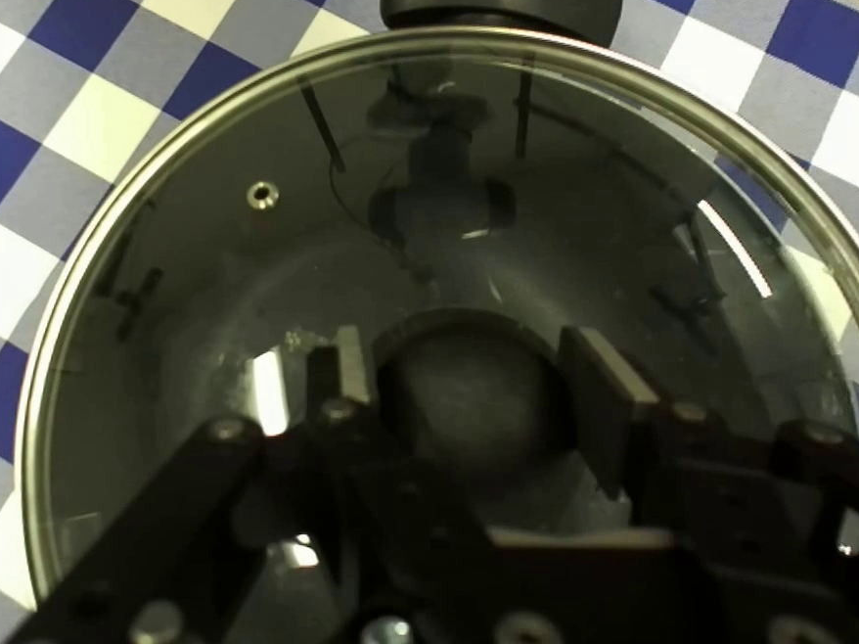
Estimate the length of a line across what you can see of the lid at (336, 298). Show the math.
Real size: about 23.0 cm
Edges: (40, 334), (855, 237)
Apparent size = sqrt((855 - 40)^2 + (334 - 237)^2) = 821 px
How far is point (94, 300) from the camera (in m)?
0.220
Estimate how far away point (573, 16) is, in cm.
24.6
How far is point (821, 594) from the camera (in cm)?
7.7
